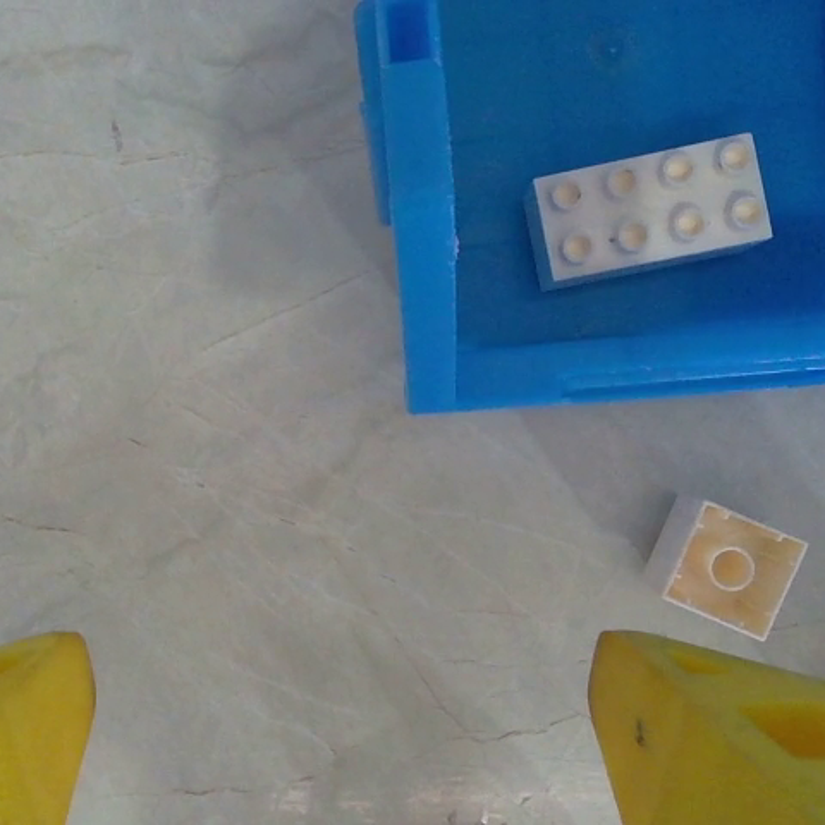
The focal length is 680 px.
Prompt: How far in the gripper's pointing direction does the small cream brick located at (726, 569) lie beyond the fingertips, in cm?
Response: 8.8 cm.

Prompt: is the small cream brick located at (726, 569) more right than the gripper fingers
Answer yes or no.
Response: Yes.

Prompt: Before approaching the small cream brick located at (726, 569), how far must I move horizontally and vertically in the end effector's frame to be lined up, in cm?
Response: 11.4 cm to the right and 5.5 cm down.

